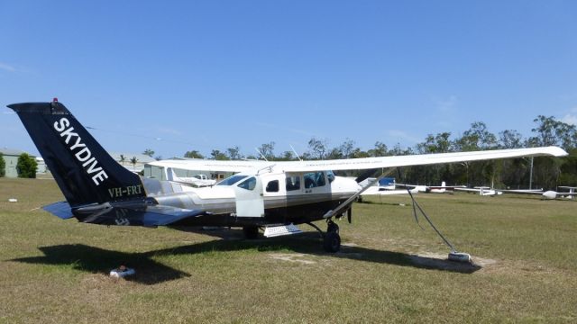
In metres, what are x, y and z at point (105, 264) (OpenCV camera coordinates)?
(-3.48, 1.94, 8.36)

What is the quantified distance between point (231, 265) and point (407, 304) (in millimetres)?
3688

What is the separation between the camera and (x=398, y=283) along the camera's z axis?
7586 mm

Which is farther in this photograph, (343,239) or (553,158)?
(553,158)

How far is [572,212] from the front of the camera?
25.8 metres

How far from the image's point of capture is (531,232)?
50.3 ft

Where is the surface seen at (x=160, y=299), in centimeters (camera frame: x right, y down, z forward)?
(-181, 195, 626)

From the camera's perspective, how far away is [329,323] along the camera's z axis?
5.50 m

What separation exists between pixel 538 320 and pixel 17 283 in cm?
760

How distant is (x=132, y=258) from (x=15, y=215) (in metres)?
8.79

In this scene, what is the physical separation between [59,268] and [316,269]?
4682mm

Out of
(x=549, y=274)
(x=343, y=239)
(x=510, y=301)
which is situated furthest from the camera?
(x=343, y=239)

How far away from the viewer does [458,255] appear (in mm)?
9859

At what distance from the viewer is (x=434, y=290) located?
7215mm

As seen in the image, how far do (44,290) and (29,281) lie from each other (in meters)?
0.69

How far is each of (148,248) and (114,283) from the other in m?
3.36

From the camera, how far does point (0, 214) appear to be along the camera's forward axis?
1516 centimetres

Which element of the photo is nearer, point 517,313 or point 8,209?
point 517,313

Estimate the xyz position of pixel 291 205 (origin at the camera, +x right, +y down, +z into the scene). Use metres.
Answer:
(0.08, 1.08, 10.88)

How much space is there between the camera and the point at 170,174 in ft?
88.8

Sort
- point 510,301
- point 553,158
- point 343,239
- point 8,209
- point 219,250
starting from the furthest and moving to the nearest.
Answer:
1. point 553,158
2. point 8,209
3. point 343,239
4. point 219,250
5. point 510,301

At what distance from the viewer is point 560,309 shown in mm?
6418

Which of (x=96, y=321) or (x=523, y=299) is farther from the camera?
(x=523, y=299)
